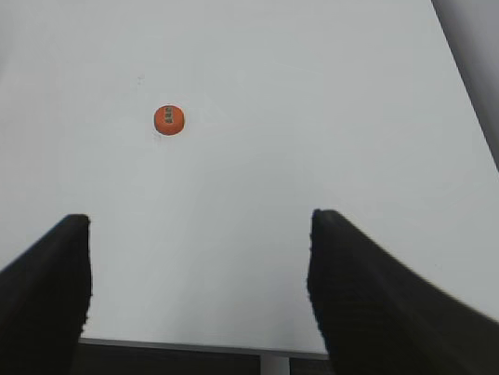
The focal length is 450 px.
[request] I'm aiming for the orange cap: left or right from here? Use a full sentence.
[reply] To bring the tool in line with the orange cap, nudge it left.
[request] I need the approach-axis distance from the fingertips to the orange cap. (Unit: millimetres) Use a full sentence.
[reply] Along where the gripper points, the separation between its tips and the orange cap is 299 millimeters.
